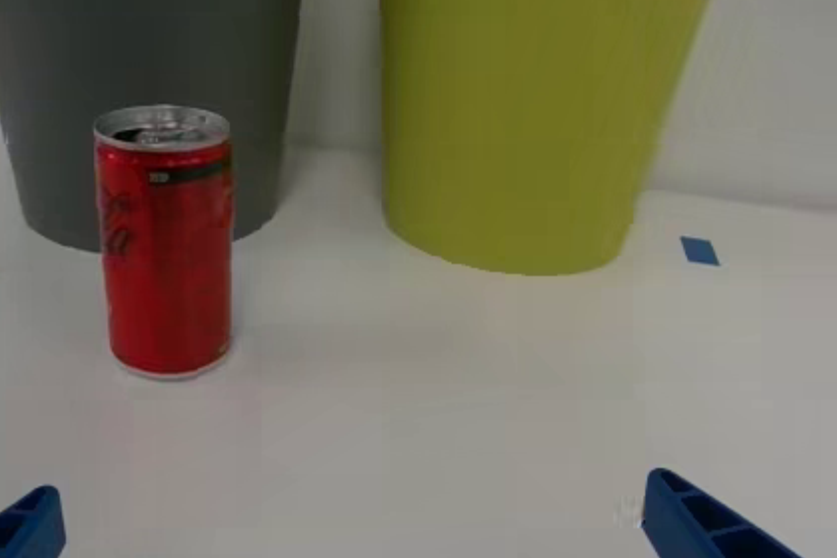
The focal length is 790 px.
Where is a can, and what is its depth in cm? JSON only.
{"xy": [166, 199], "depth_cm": 29.2}
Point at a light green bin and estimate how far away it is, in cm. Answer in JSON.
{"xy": [538, 17], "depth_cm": 36.6}
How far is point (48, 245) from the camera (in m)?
0.434
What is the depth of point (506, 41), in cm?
37.7
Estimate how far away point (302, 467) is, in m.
0.290
